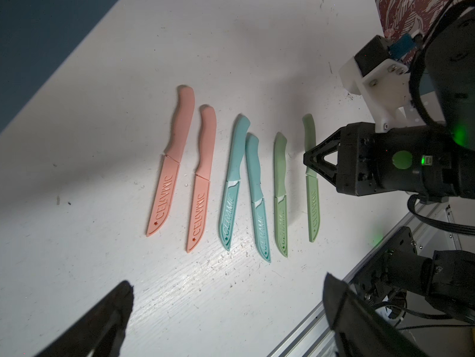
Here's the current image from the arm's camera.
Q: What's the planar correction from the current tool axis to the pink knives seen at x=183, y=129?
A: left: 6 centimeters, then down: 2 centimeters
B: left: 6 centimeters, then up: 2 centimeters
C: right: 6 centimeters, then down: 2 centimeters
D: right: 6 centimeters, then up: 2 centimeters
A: B
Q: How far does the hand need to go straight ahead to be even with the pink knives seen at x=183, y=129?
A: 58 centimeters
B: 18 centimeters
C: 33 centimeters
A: B
